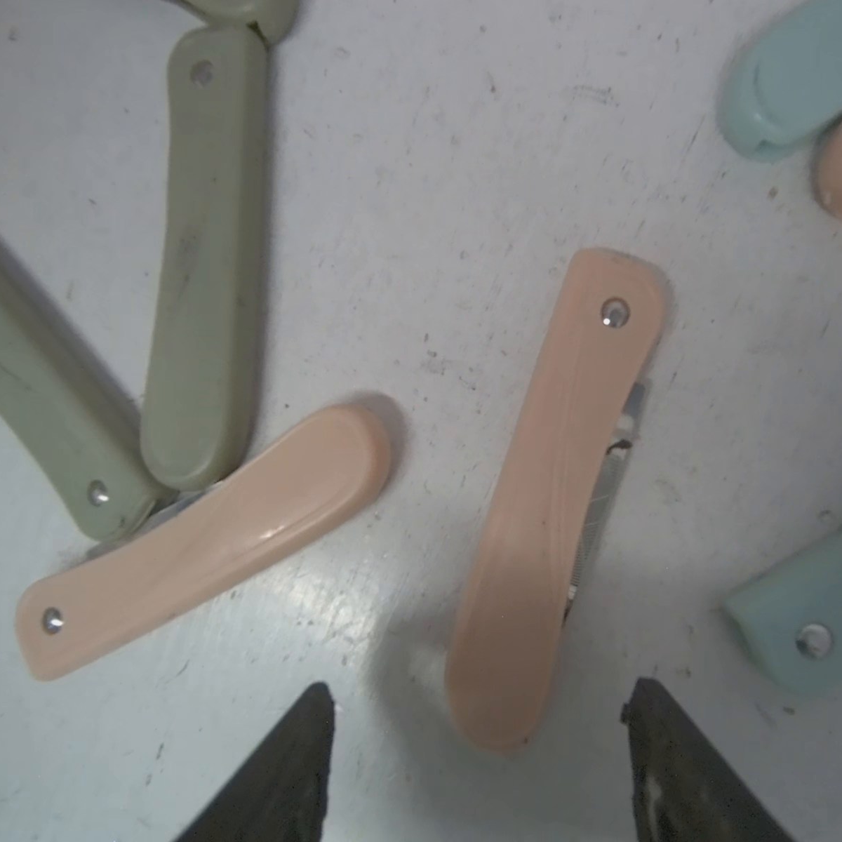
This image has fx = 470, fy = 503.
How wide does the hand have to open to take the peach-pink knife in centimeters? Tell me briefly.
The peach-pink knife has a width of 2.5 cm.
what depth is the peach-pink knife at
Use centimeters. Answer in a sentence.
The z-distance from the camera to the peach-pink knife is 9.7 cm.
